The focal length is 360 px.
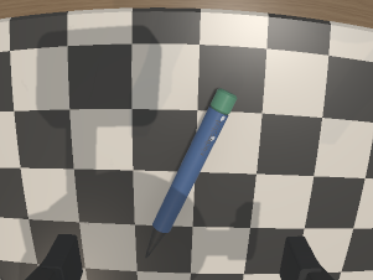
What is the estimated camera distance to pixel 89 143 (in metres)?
0.176

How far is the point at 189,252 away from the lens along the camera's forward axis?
0.631 feet

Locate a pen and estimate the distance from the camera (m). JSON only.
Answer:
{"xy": [191, 165], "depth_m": 0.168}

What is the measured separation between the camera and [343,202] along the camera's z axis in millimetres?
184

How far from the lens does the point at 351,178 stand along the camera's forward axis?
0.590 feet
